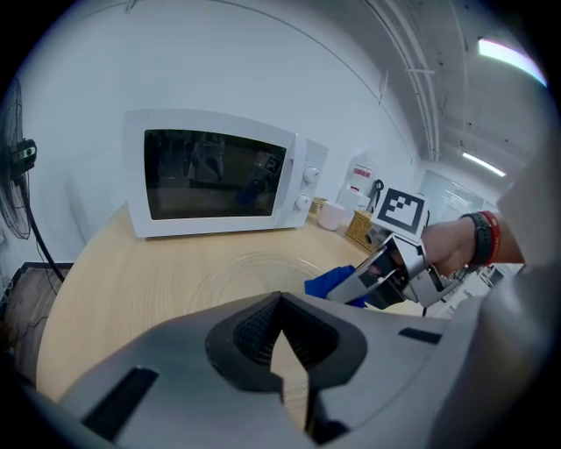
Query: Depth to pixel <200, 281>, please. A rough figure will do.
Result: Around 19 cm.
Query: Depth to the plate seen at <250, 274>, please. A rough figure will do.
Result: Around 23 cm.
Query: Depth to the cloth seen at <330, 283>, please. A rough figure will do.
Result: Around 17 cm.
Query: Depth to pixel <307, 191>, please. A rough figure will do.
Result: Around 35 cm.
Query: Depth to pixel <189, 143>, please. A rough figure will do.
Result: Around 18 cm.
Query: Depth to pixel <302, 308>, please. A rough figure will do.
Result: Around 8 cm.
